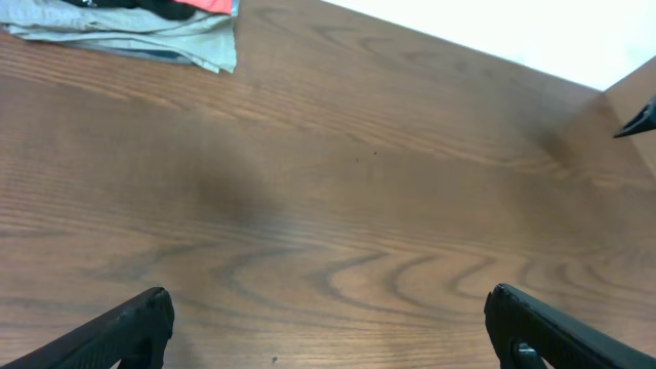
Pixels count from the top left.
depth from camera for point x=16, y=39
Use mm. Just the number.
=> 411
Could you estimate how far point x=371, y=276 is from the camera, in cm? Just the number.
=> 42.9
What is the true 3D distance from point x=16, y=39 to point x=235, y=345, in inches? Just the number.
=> 18.0
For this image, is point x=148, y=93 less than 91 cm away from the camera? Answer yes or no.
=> yes
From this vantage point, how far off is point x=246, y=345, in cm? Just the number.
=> 34.2
